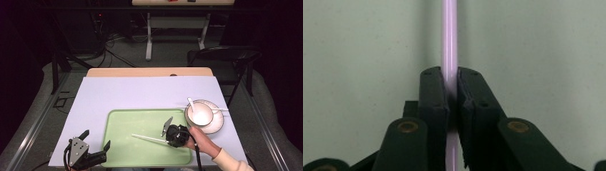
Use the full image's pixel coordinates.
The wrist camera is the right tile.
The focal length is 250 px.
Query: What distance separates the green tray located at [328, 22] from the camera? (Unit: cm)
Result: 11.5 centimetres
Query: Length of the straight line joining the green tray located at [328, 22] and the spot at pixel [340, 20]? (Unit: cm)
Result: 0.6 centimetres
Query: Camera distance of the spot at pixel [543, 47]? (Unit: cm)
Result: 12.8 centimetres
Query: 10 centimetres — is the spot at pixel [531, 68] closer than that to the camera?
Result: No
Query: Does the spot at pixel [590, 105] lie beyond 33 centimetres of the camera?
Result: No
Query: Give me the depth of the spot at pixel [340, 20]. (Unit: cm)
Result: 11.6 centimetres
